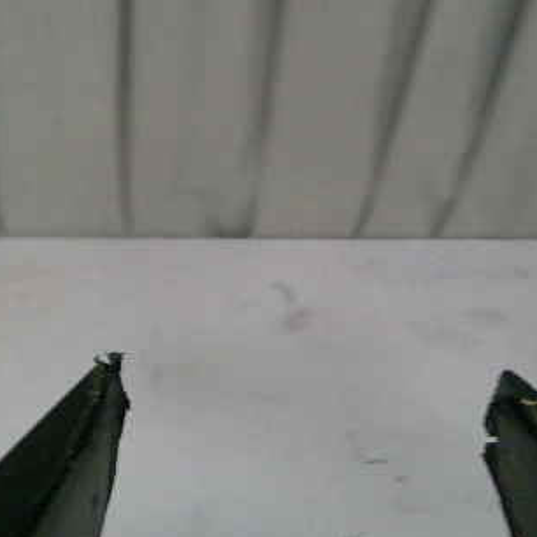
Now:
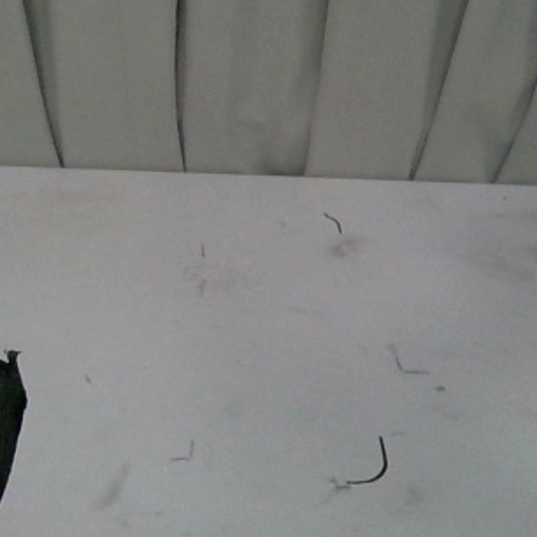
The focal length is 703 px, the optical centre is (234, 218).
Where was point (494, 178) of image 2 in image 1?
[435, 233]
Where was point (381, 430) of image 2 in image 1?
[348, 531]
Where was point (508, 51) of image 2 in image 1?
[449, 120]
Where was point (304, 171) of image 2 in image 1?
[251, 231]
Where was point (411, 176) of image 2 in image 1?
[356, 234]
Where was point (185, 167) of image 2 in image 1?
[129, 232]
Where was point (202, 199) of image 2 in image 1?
[150, 269]
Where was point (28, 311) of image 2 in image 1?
out of view
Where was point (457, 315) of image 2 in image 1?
[410, 391]
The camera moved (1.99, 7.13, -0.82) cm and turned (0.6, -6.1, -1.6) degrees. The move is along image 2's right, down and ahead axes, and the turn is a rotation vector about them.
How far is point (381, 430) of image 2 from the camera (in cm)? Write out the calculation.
In image 1: (348, 531)
Lens distortion: small
Corrected for the turn = (348, 531) rotated by (-0.6, 6.1, 1.6) degrees = (418, 551)
Parallax in y = 551 - 430 = 121 px
Pixels from centre = 551 - 218 = 333 px
Depth = (focal length · move down - pixels from centre · move ahead) / parallax = (703 · 7.13 - 333 · (-0.82)) / 121 = (5012.39 - (-273.06)) / 121 = 5285.45 / 121 = 43.7 cm
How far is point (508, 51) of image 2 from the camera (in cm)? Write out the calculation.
In image 1: (449, 120)
Lens distortion: small
Corrected for the turn = (449, 120) rotated by (-0.6, 6.1, 1.6) degrees = (536, 131)
Parallax in y = 131 - 51 = 80 px
Pixels from centre = 131 - 218 = -87 px
Depth = (focal length · move down - pixels from centre · move ahead) / parallax = (703 · 7.13 - (-87) · (-0.82)) / 80 = (5012.39 - 71.34) / 80 = 4941.05 / 80 = 61.8 cm
